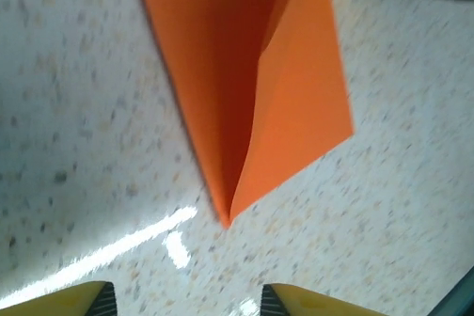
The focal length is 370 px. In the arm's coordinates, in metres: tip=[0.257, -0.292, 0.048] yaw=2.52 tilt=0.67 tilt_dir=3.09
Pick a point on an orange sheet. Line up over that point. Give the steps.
Orange sheet: pixel (241, 7)
Spot straight below the gripper: (124, 251)
Gap right in the image ≈ 0.050 m
Gap up in the image ≈ 0.087 m
Image right, in the arm's axes = (cos(yaw), sin(yaw)) = (cos(2.52), sin(2.52)) = (-0.813, 0.582)
Image up, in the arm's axes = (-sin(yaw), cos(yaw)) = (-0.582, -0.813)
Move = gap right * image right + gap up * image up = 0.050 * (-0.813, 0.582) + 0.087 * (-0.582, -0.813) = (-0.091, -0.042) m
New position = tip + move = (0.257, -0.292) + (-0.091, -0.042) = (0.166, -0.334) m
Length of the move = sqrt((-0.091)^2 + (-0.042)^2) = 0.100 m
Lined up before the move (within 0.02 m)? 0.100 >= 0.02, so no
